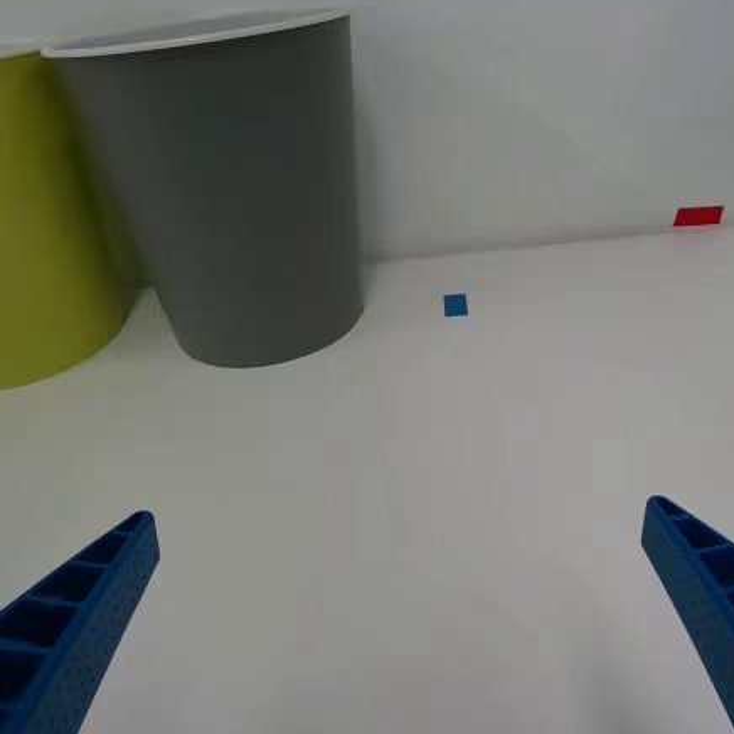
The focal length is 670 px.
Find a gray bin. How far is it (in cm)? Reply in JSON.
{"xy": [228, 184], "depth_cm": 43.1}
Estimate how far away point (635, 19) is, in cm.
52.0
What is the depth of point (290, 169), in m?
0.436
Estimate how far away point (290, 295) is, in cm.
48.6
